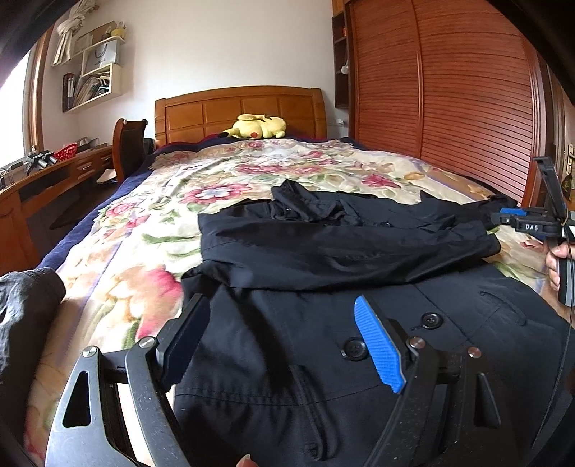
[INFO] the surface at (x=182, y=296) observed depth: 0.25 metres
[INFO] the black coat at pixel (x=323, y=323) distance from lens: 0.21 metres
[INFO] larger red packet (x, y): no larger red packet in view
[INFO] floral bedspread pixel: (x=144, y=230)
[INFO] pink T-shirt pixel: not in this picture
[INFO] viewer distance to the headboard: 1.53 metres
